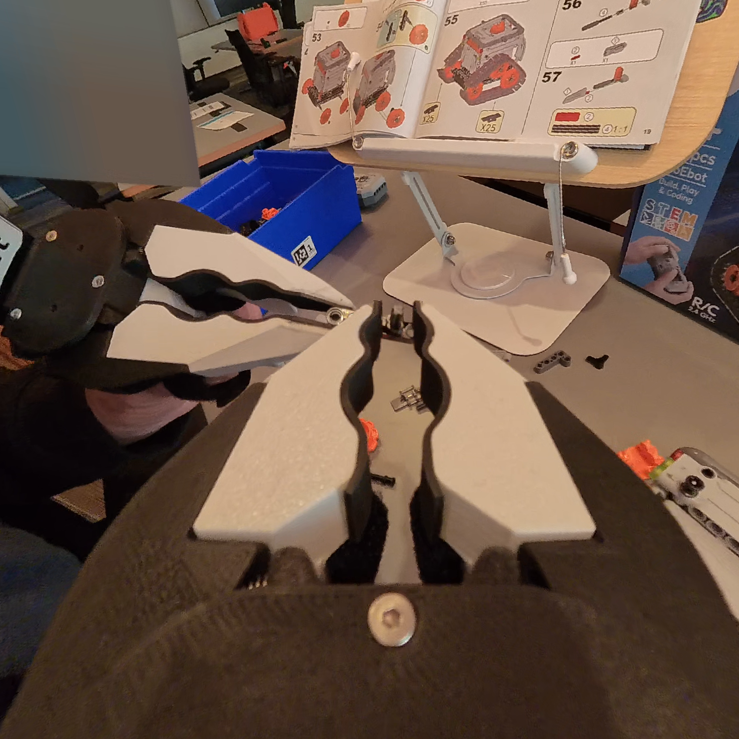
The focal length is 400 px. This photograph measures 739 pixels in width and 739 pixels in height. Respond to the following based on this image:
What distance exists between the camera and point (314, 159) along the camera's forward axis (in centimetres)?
58.4

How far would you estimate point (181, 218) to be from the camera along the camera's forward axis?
0.606 ft

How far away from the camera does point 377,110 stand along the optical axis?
33.5 cm

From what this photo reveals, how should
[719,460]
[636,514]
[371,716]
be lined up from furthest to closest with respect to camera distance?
[719,460] → [636,514] → [371,716]

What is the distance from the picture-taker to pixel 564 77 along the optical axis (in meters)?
0.26

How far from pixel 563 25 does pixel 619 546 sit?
352 millimetres

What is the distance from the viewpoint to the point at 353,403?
0.10m

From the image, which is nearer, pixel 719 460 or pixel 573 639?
pixel 573 639

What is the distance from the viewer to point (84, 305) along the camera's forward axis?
18.2 cm

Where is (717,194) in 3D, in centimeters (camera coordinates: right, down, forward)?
(26.5, -13.4, 27.7)

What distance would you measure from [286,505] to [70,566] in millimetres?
307

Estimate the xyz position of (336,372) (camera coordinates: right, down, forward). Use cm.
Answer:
(-0.7, 0.0, 9.8)

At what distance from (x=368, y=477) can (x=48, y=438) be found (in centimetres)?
30.1

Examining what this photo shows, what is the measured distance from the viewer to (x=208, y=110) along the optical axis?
220.9 centimetres

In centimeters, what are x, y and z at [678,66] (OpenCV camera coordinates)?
(19.3, -18.9, 22.3)

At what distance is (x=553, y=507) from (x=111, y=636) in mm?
65

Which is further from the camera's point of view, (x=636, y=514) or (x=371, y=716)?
(x=636, y=514)

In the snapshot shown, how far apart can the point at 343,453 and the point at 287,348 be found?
0.308 feet

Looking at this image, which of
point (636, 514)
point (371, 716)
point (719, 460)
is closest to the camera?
point (371, 716)

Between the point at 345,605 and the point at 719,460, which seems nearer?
the point at 345,605

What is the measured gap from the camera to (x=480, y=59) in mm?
292

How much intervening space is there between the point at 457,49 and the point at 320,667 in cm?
39.6

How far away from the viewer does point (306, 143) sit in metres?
0.42
